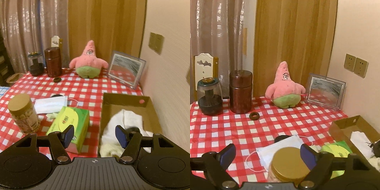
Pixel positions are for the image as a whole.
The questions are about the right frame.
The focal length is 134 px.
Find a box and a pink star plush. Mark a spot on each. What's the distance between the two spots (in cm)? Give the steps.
Box: at (361, 123), depth ≈ 56.1 cm
Pink star plush: at (284, 89), depth ≈ 63.9 cm
Gap in the image plane ≈ 43.3 cm
Depth gap = 63.9 - 56.1 = 7.8 cm
Total distance = √(gap in the image plane² + depth gap²) = √(43.3² + 7.8²) = 44.0 cm
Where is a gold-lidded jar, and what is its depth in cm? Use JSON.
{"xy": [290, 166], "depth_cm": 26.6}
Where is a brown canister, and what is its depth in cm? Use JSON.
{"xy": [240, 91], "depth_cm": 58.1}
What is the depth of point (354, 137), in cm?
47.0
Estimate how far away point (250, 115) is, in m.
0.62
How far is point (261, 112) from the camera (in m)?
0.66
